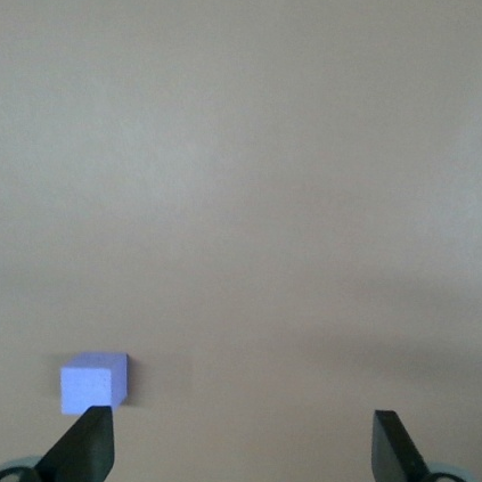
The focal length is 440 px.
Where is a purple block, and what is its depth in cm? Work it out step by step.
Pixel: (94, 384)
Opposite edges: (60, 384), (127, 384)
Size in pixels = 127 - 60 = 67 px
Real size ~ 8.0 cm
Depth = focal length * real size / size in pixels = 440 * 8.0 / 67 = 52.5 cm
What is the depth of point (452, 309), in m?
0.576
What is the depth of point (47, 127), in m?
0.556
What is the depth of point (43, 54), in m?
0.545
